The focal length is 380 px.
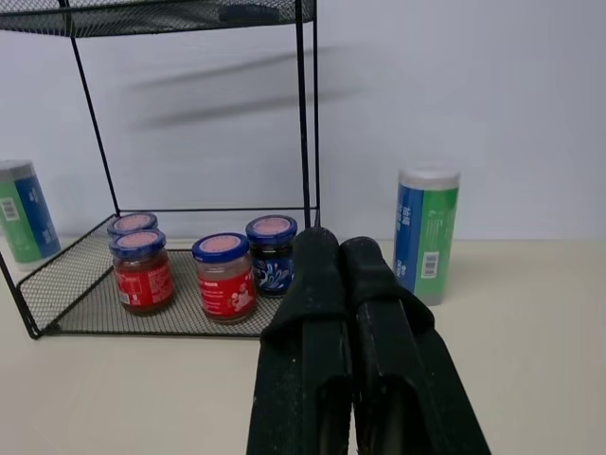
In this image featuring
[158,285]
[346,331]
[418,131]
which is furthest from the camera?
[418,131]

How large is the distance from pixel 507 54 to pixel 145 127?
478 mm

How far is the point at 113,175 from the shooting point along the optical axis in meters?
0.56

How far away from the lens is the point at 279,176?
528 millimetres

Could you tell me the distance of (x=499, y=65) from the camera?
1.464 feet

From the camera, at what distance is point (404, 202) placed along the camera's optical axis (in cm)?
36.2

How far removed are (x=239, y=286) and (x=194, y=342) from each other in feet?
0.23

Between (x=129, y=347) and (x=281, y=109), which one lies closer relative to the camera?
(x=129, y=347)

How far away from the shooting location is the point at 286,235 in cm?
39.4

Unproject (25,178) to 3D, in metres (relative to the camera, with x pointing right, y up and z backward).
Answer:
(-0.353, 0.061, -0.475)

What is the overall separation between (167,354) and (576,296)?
430mm

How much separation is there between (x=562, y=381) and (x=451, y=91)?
33.8 centimetres

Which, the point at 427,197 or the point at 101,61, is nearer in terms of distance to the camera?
the point at 427,197

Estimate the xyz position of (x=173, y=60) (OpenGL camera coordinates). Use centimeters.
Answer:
(-16.4, 21.7, -48.6)

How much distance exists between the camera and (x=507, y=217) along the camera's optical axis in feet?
1.71

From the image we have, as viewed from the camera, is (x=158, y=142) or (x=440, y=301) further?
(x=158, y=142)

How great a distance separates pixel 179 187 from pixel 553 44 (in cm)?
51.3

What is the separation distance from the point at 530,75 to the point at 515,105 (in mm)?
37

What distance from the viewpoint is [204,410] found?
291mm

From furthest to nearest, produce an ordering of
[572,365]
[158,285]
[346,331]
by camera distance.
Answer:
[158,285] > [572,365] > [346,331]

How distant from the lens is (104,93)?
0.51m

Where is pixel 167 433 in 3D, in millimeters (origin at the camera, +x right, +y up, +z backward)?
(-98, -154, -274)

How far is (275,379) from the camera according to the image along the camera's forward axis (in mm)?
61
